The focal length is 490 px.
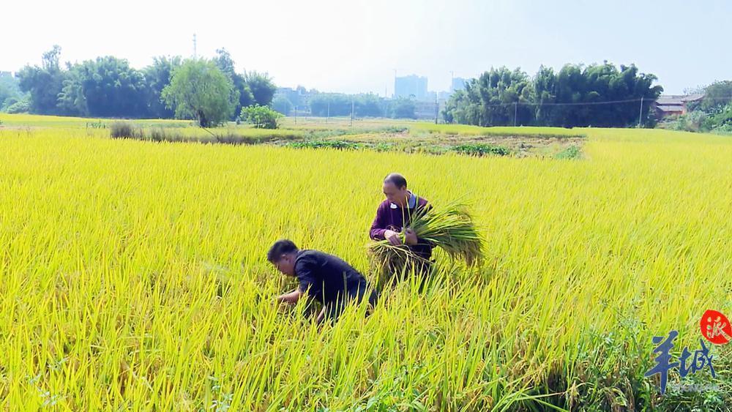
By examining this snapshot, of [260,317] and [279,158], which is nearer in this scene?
[260,317]

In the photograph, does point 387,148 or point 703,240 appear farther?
point 387,148

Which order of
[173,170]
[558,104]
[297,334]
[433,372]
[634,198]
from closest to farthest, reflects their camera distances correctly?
[433,372] < [297,334] < [634,198] < [173,170] < [558,104]

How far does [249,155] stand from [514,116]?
36313 millimetres

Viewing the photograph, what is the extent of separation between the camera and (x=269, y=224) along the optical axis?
363 cm

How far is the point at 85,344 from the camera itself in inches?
68.4

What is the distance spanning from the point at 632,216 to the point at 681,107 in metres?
60.2

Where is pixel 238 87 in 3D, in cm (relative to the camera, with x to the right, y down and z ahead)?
(-1281, -1189, 4938)

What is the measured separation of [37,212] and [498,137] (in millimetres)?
25169

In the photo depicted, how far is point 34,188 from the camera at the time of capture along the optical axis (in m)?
4.59

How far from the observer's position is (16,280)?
2.19 meters

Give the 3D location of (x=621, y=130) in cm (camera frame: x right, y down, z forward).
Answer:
(1366, -404, 2636)

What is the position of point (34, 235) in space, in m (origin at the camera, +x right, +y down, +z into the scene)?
(-2.13, 0.19, 3.15)

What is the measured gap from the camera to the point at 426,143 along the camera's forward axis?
20.8 m

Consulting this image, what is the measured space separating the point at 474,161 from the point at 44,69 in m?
55.0

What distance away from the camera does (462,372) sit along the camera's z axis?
1.58m

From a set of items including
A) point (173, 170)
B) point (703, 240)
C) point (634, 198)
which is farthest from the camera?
point (173, 170)

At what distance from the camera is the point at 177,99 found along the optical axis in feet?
90.3

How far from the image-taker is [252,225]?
11.8 ft

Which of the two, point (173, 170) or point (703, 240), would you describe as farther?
point (173, 170)

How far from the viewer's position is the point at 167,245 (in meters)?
2.98

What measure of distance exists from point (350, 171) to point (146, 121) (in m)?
25.5

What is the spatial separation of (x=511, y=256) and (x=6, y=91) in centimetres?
8914
